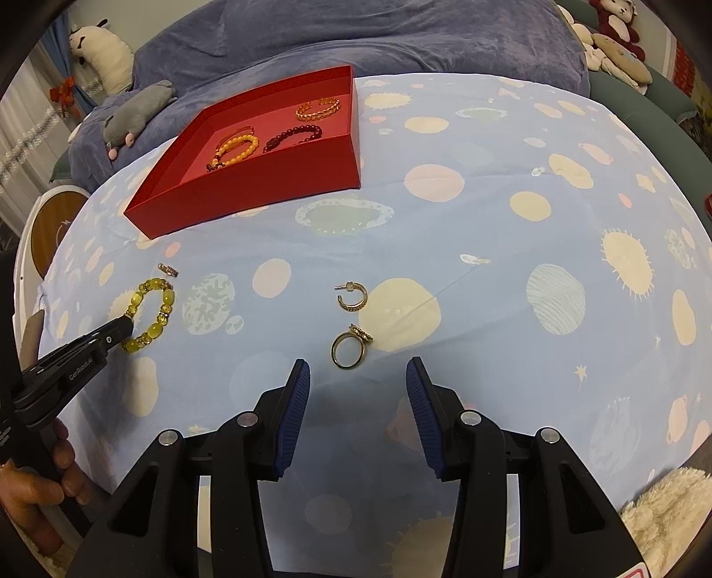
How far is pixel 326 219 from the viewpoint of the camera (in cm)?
19.7

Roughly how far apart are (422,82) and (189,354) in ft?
1.508

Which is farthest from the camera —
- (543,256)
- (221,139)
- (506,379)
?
(221,139)

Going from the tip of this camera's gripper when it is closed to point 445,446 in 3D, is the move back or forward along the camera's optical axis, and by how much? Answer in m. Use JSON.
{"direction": "back", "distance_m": 0.060}

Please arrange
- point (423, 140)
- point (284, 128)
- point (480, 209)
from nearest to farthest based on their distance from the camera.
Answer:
1. point (480, 209)
2. point (423, 140)
3. point (284, 128)

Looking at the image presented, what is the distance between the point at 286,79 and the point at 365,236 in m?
0.308

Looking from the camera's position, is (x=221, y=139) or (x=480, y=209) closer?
(x=480, y=209)

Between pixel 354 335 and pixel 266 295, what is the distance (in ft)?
0.221

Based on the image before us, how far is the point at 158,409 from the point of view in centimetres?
14.8

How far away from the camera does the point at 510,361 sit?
0.421 feet

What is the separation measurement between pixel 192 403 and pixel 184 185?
17.2 cm

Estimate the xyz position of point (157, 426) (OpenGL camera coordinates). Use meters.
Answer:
(-0.142, -0.090, -0.142)

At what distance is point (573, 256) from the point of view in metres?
0.148

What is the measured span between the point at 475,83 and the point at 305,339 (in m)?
0.445

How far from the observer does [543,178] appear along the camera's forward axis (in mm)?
186

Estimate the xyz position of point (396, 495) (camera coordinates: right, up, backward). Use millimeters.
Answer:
(19, -95, -108)

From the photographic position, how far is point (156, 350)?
171 millimetres

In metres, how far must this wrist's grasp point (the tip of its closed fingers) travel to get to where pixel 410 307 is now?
0.050

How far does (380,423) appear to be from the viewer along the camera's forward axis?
12.7cm

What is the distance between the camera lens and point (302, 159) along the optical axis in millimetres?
179

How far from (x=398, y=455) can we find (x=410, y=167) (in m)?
0.211

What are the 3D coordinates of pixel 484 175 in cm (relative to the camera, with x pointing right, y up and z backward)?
(10.6, 10.4, -19.6)

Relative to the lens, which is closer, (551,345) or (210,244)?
(551,345)

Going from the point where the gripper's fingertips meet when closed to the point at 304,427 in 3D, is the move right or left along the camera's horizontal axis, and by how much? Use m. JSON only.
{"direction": "left", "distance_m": 0.029}

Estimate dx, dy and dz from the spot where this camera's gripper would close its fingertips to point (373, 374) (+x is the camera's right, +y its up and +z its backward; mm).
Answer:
(7, -2, -11)

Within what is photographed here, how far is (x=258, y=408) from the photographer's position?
0.087 m
